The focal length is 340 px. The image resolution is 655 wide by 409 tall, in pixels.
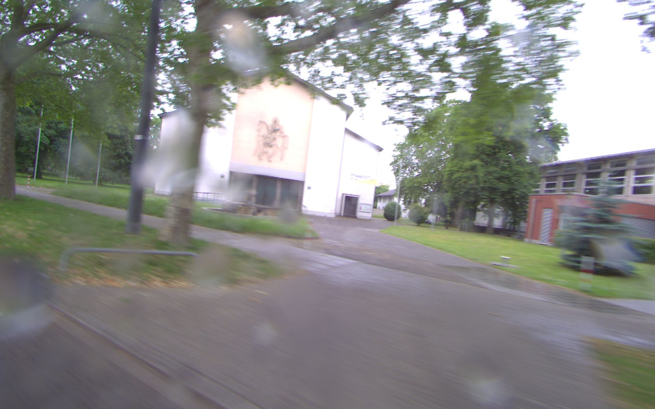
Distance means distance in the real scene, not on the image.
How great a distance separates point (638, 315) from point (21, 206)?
59.3 ft

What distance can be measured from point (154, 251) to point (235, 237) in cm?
503

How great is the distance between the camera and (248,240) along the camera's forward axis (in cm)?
1110

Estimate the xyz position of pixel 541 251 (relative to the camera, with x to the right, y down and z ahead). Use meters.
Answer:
(11.74, 2.02, 18.63)

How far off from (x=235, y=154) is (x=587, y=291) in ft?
109

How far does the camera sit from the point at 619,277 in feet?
39.6

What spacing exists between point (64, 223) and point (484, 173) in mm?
30434

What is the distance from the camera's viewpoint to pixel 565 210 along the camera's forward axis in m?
25.7

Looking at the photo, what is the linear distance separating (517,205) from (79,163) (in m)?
49.0

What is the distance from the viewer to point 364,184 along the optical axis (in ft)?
151

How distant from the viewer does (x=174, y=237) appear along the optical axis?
266 inches

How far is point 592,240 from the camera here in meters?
12.8

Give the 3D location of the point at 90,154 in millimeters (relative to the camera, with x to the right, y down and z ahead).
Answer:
(-28501, -6803, 40249)

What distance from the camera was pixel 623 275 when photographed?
40.5ft

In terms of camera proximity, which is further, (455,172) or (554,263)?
(455,172)

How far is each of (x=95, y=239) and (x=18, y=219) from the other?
11.9 feet

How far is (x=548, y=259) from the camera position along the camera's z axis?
15.4m

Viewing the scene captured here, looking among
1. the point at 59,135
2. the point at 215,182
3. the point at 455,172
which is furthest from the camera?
the point at 59,135

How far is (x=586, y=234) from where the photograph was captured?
42.3 ft

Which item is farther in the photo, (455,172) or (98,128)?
(455,172)

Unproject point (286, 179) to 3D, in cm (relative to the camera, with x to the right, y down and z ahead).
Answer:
(-472, -364, 3759)

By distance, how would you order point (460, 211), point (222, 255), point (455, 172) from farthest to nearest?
point (460, 211) > point (455, 172) > point (222, 255)

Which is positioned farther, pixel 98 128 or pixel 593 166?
pixel 593 166
